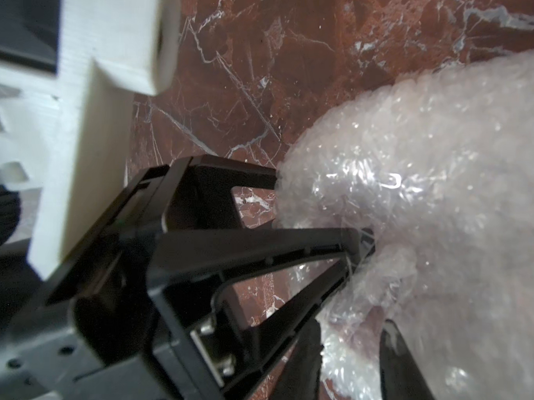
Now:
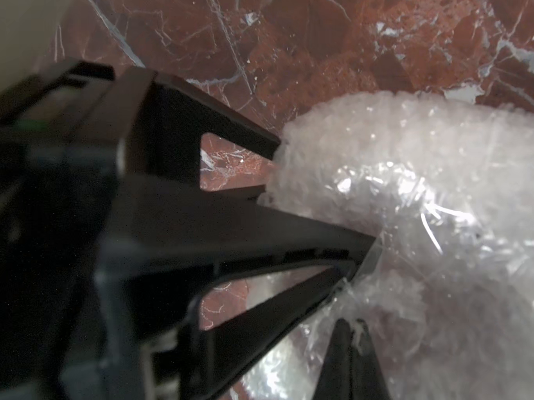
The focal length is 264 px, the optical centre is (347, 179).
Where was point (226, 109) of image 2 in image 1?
[243, 165]
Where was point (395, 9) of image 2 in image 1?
[366, 25]
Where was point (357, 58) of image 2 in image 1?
[348, 79]
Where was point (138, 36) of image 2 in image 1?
[198, 127]
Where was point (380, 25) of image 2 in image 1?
[358, 44]
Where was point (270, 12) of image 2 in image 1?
[275, 71]
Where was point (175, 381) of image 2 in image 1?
[230, 358]
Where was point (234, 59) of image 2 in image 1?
[261, 118]
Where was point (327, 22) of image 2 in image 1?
[317, 60]
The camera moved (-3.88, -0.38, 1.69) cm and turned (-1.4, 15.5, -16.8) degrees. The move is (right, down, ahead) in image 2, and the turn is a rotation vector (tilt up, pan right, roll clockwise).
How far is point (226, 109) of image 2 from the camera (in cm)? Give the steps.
Match in image 1: (243, 165)
Lens distortion: small
Without the rotation = (243, 165) rotated by (1.4, -15.5, 16.8) degrees = (160, 110)
Disparity in x = 160 - 226 = -66 px
Pixels from centre = 160 - 347 = -187 px
Depth = (focal length * move right - pixels from centre * move ahead) / disparity = (264 * (-3.88) - (-187) * 1.69) / (-66) = (-1024.32 - (-316.03)) / (-66) = -708.29 / (-66) = 10.7 cm
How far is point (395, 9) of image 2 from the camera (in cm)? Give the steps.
Match in image 1: (366, 25)
Lens distortion: small, but non-square pixels can throw off triangulation
Depth by eye ≈ 17.6 cm
